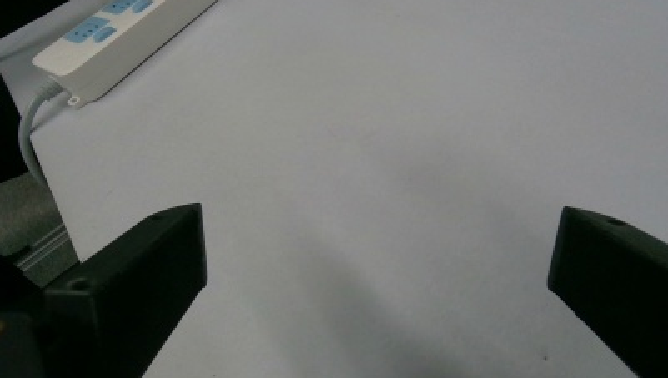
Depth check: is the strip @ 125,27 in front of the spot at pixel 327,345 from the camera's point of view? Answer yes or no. no
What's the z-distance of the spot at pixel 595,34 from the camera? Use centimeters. 19
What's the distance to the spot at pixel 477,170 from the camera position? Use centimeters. 17
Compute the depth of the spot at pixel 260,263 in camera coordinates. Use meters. 0.17
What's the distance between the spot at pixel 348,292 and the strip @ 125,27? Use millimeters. 285
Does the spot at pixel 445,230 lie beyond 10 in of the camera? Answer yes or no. no
